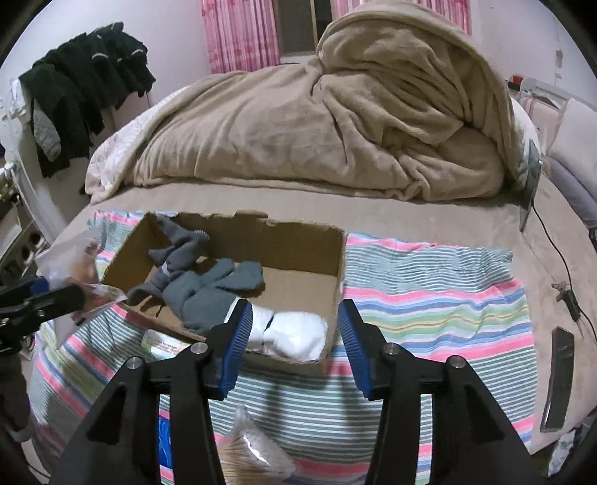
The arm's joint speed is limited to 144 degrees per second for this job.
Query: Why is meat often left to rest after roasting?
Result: Resting allows the meat to retain more of its juices when it is carved.
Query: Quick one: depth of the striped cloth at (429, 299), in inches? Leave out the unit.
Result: 8.5
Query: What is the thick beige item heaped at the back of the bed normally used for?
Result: Keeping warm in bed
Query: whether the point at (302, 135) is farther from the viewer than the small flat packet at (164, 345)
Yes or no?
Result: yes
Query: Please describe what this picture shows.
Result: A black two-fingered gripper with blue tips is positioned before an open cardboard box holding grey and white fabric items, set on a striped cloth on a bed in a room with dark clothes hanging and pink curtains.
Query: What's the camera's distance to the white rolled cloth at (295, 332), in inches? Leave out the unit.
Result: 6.6
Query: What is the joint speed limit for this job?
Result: 144 degrees per second
